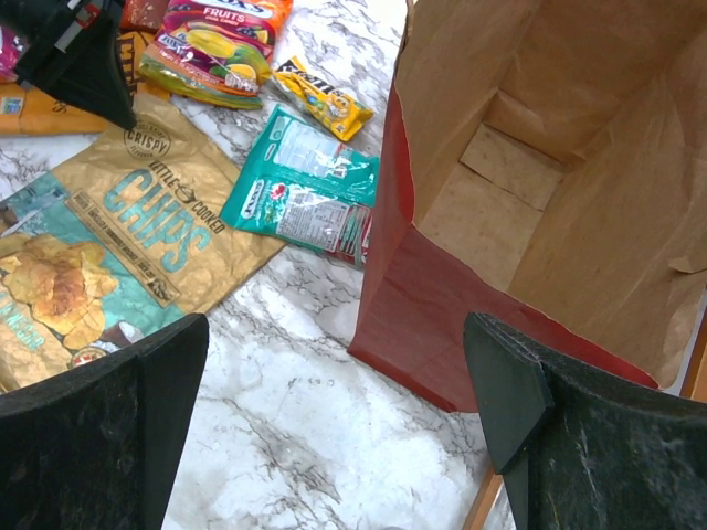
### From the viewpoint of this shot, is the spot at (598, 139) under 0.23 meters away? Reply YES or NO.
NO.

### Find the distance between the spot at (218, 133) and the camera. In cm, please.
47.2 centimeters.

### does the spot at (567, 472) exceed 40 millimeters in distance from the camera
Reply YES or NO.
YES.

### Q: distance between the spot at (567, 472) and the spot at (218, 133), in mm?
473 millimeters.

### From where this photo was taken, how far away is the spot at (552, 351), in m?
0.104 meters.

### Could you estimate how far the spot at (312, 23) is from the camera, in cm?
53.1 centimeters.

